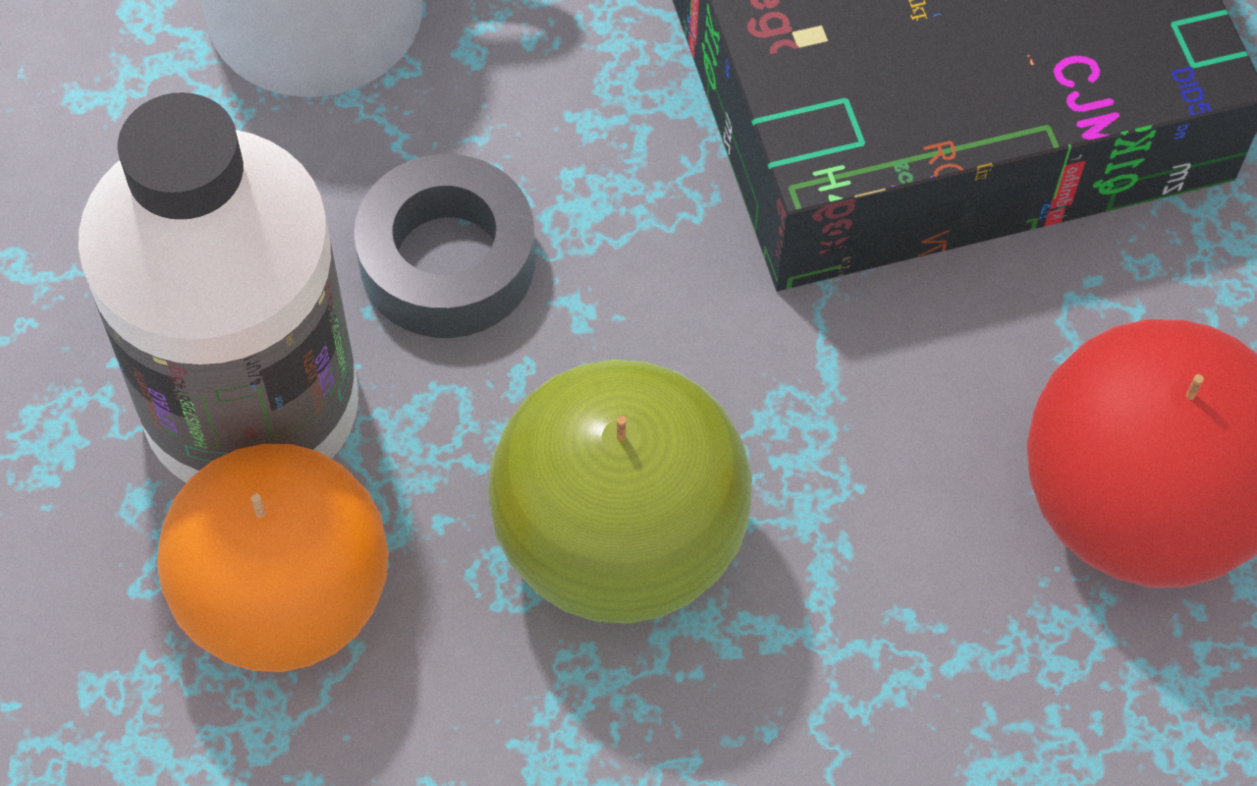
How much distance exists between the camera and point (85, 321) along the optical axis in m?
0.742

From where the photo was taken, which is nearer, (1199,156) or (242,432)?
(242,432)

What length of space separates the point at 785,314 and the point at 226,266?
0.649ft

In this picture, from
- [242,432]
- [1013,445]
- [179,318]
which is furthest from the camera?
[1013,445]

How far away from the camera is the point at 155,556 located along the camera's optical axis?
70.6 cm

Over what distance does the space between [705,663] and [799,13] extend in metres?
0.204

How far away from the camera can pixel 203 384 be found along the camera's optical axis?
0.650 meters

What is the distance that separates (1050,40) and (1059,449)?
14.3 cm

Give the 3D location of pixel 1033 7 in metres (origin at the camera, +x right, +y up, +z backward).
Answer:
(0.126, 0.119, -0.743)

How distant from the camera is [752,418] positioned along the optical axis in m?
0.729

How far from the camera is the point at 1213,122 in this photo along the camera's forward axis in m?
0.731

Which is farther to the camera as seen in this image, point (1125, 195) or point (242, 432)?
point (1125, 195)

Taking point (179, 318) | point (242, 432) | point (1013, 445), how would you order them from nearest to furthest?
point (179, 318), point (242, 432), point (1013, 445)

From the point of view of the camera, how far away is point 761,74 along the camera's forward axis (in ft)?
2.396

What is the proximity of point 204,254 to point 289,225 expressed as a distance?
26 millimetres

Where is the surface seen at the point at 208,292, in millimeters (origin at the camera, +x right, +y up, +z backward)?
(-109, 26, -622)

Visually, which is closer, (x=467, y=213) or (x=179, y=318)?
(x=179, y=318)

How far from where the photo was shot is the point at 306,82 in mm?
774

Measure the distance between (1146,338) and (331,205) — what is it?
10.25 inches

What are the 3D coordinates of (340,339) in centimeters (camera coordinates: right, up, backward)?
(-8.2, 1.5, -68.4)

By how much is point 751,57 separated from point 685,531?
0.541 feet

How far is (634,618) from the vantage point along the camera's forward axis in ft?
2.189

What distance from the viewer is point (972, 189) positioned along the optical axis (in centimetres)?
72.6
